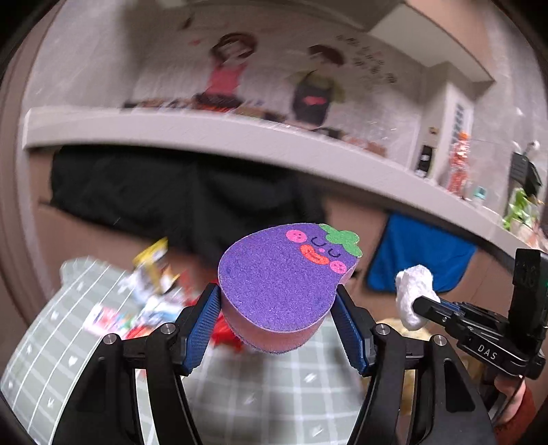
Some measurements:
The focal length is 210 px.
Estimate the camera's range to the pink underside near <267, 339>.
Close to 3.7 in.

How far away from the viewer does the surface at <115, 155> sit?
That's 11.2 in.

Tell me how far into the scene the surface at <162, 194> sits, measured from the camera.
The surface at <162, 194> sits about 12.1 in away.

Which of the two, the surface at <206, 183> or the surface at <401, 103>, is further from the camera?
The more distant is the surface at <401, 103>.

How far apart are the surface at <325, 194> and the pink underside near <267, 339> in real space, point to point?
Around 10.9 in.

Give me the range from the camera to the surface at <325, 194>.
Somewhere near 13.1 in.

